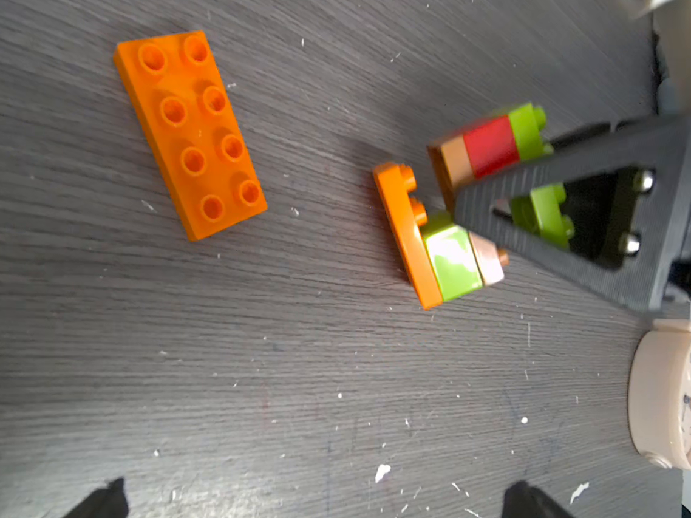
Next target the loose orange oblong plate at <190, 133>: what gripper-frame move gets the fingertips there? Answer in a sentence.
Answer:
It's 41 millimeters to the left, 68 millimeters up and 88 millimeters forward.
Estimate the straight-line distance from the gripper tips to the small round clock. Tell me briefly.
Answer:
429 millimeters in a straight line.
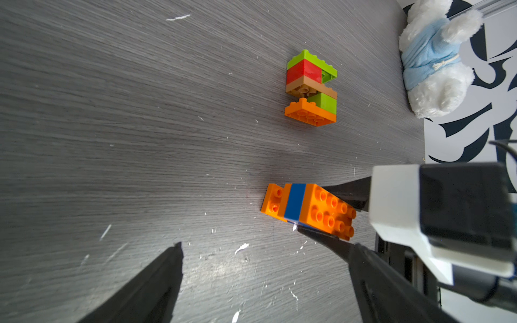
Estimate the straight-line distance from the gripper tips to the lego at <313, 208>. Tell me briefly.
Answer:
68 millimeters in a straight line.
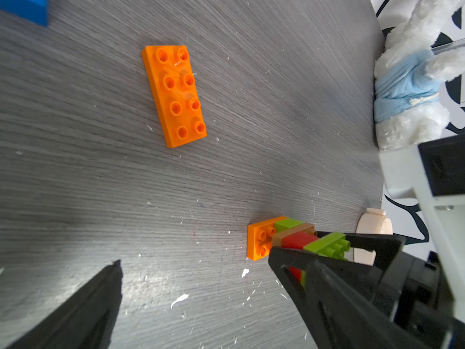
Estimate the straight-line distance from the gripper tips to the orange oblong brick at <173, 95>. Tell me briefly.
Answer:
108 millimeters in a straight line.
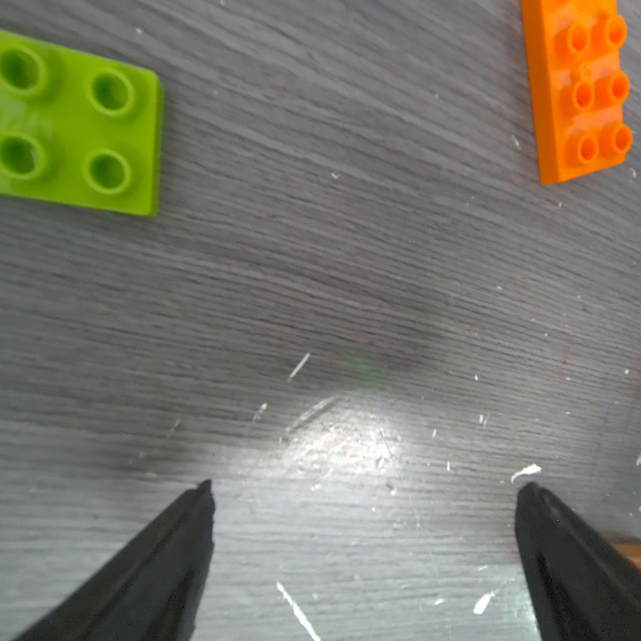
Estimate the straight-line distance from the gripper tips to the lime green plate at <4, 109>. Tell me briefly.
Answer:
118 millimeters in a straight line.
